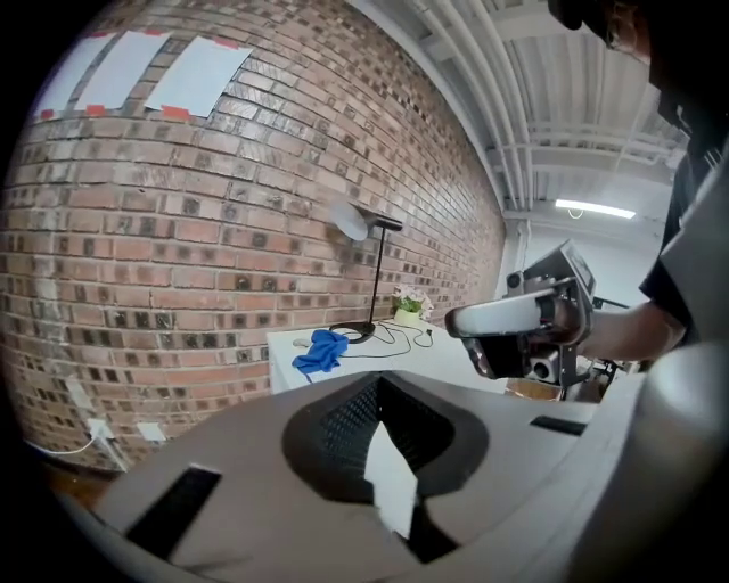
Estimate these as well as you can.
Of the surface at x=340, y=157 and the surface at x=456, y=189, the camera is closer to the surface at x=340, y=157.
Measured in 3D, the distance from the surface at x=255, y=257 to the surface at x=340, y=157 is 45cm.
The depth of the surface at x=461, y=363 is 54cm.
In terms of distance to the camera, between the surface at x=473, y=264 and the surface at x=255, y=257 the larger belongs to the surface at x=473, y=264.
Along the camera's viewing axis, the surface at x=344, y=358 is 47cm out.
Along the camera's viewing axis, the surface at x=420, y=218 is 91cm out.
